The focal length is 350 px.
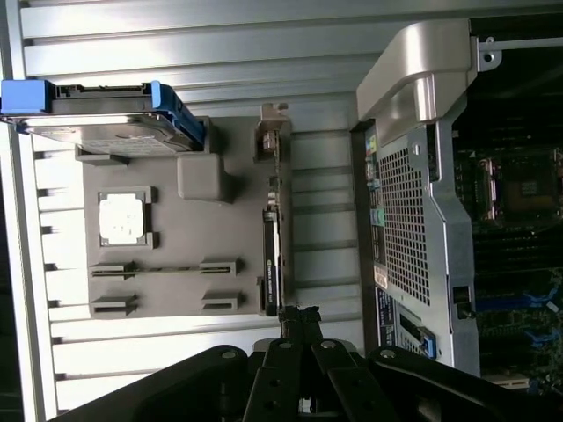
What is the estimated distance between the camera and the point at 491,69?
0.679ft

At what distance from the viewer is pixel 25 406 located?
37.5 cm

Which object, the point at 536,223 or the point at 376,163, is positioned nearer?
the point at 376,163

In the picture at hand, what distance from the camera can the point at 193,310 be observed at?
365 millimetres

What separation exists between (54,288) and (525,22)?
0.47 m

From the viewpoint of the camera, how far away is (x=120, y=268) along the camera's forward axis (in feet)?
1.11

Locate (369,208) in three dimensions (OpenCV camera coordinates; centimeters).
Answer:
(9.0, -0.7, 35.4)

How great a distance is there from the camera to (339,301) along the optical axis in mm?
371

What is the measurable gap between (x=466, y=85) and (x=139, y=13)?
1.105ft

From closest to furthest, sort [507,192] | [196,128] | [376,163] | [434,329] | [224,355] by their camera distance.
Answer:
[224,355]
[434,329]
[196,128]
[376,163]
[507,192]

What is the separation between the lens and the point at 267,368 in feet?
0.30

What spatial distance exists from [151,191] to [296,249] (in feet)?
0.53

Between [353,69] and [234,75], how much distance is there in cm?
12.7

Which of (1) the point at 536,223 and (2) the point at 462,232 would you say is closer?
(2) the point at 462,232

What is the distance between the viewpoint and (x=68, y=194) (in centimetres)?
36.8

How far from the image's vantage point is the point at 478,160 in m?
0.35

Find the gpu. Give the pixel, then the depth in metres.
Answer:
(271,264), 0.290 metres

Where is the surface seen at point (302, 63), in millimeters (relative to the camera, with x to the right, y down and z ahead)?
(23, -162, 368)
